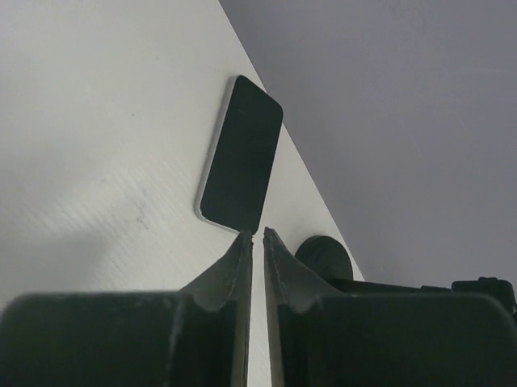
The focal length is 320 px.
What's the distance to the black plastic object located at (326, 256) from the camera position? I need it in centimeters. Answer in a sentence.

The distance from the camera to the black plastic object located at (326, 256) is 36.5cm.

